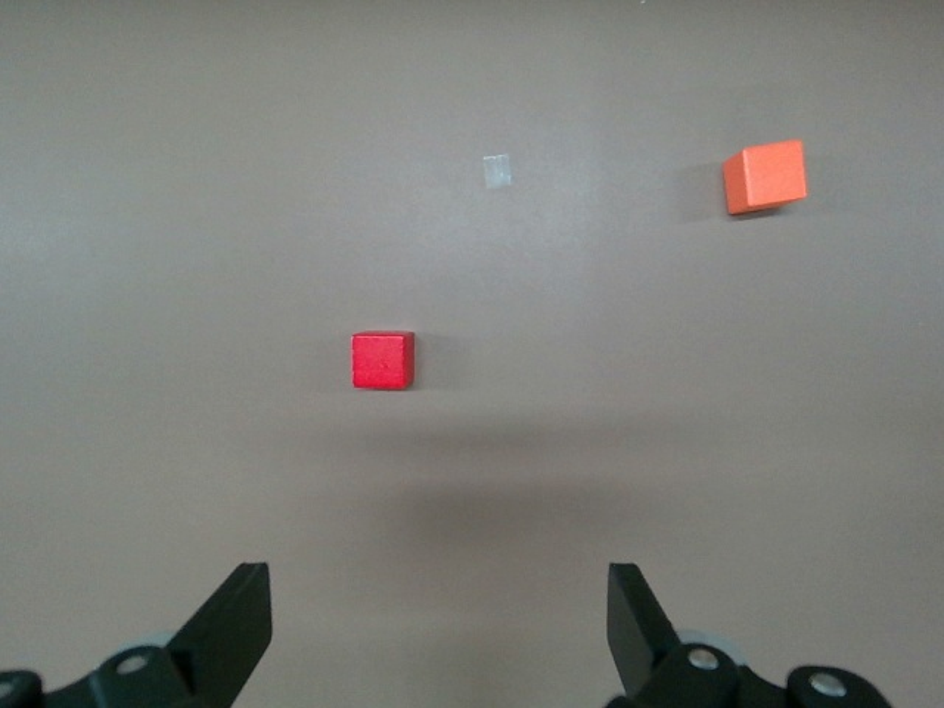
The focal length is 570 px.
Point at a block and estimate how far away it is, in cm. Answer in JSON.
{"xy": [764, 177], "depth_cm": 48.7}
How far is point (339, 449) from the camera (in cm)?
57.6
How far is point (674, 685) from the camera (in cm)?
9.7
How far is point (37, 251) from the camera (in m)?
0.57
